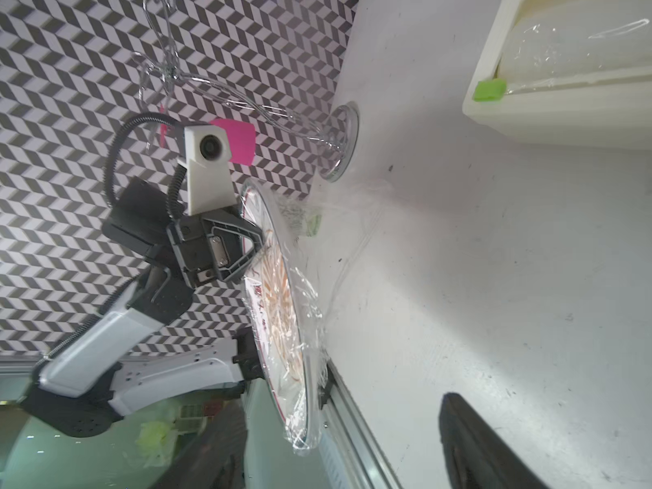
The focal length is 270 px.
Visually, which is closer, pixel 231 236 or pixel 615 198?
pixel 615 198

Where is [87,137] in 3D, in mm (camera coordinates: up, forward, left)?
(189, 502, 454)

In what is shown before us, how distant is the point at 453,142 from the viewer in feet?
1.010

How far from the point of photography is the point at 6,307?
0.549 metres

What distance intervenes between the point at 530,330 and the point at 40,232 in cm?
80.3

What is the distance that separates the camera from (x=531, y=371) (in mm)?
214

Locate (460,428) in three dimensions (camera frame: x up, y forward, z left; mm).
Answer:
(-47, 77, -37)

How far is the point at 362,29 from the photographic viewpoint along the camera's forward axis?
0.524 meters

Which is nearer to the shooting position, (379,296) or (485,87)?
(485,87)

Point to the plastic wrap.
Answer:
(310, 316)

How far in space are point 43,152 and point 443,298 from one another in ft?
2.323

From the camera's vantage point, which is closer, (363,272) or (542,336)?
(542,336)

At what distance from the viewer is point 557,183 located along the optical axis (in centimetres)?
22.0

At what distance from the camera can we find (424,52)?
37.3cm

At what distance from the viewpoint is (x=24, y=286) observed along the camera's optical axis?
54.7 cm

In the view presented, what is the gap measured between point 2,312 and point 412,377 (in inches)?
32.45

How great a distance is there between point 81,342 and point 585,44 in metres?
0.548

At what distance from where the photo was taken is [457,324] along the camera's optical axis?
270 mm
